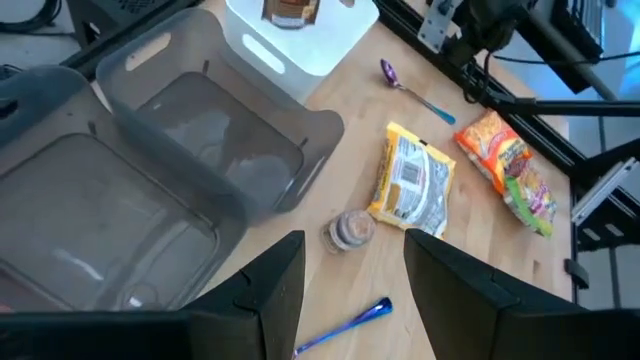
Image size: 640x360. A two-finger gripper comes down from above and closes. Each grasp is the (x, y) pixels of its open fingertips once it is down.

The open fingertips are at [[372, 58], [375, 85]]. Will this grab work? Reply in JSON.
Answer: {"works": false, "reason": "slips"}

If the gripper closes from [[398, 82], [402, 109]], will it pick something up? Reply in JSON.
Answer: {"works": false, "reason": "slips"}

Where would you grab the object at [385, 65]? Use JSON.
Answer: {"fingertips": [[370, 78], [393, 64]]}

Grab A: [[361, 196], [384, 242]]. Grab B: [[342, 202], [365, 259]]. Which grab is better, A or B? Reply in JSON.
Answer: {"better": "B", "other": "misses"}

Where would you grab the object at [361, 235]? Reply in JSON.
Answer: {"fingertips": [[332, 208], [357, 258]]}

